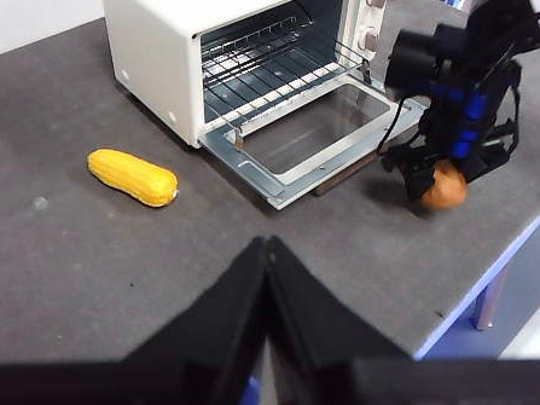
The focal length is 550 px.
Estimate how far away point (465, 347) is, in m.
1.36
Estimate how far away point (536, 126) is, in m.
0.80
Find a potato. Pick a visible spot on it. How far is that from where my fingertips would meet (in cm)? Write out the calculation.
Where the fingertips would meet: pixel (269, 275), depth ≈ 12.3 cm
Potato: pixel (445, 190), depth ≈ 62.1 cm
Forward = object depth − fingertip depth = 62.1 − 12.3 = 49.8 cm
Right of the fingertips ≈ 20.2 cm
Down from the fingertips ≈ 2.3 cm
Straight-line distance = √(forward² + right² + down²) = √(49.8² + 20.2² + 2.3²) = 53.8 cm
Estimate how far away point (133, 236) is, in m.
0.64
